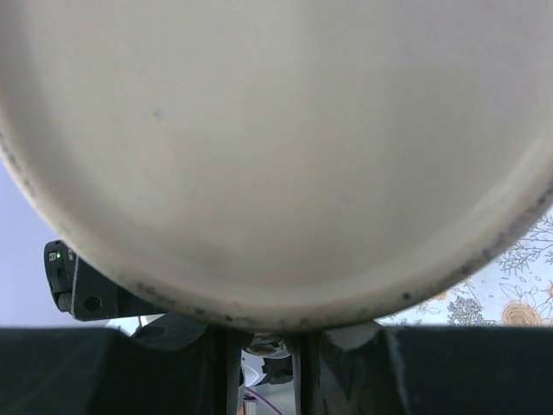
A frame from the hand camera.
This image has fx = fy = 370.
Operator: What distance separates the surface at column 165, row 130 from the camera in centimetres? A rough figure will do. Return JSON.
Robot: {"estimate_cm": 8}
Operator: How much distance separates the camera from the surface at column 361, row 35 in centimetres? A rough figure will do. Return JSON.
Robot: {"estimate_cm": 8}
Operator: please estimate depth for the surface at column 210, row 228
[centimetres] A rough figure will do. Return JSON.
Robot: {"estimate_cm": 8}
